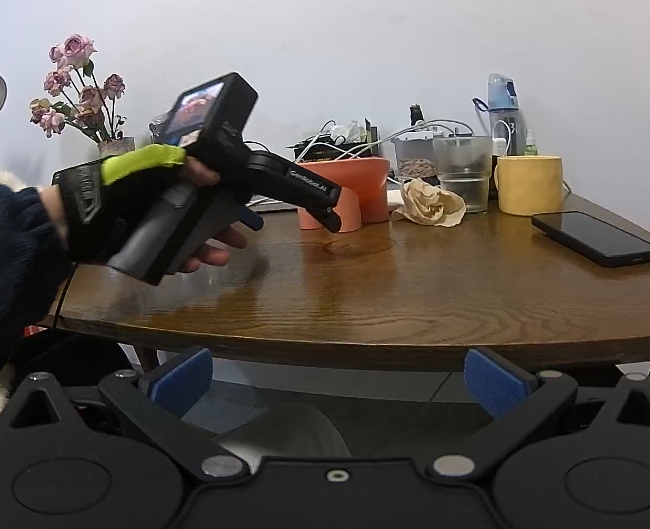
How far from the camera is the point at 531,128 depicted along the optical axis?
0.783m

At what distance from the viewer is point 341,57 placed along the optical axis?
895 mm

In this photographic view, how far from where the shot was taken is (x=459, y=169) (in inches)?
18.75

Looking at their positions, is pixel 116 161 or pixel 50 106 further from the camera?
pixel 50 106

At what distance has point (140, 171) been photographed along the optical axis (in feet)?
0.887

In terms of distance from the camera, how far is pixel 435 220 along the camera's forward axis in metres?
0.462

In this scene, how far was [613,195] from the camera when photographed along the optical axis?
2.439 feet

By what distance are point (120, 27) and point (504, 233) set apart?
1.408 m

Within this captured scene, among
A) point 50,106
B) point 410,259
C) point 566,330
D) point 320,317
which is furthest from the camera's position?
point 50,106

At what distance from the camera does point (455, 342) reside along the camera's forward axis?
0.193 metres

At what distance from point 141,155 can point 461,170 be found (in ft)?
1.246

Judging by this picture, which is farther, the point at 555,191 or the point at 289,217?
the point at 289,217

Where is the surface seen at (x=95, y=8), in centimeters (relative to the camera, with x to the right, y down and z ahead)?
(-90.0, -98.4, 108.5)

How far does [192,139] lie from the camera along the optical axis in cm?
28.5

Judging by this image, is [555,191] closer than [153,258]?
No

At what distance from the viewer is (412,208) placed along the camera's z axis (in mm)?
474

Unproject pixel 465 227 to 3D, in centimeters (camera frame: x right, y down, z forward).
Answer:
(16.0, -4.3, 43.1)

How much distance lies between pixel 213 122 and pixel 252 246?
0.205 m

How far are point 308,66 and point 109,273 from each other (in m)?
0.752

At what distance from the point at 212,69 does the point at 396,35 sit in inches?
21.21

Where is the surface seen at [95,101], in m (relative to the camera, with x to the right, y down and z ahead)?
(-0.690, -0.484, 0.959)

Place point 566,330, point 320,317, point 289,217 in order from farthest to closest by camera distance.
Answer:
point 289,217
point 320,317
point 566,330

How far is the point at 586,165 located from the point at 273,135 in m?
0.807
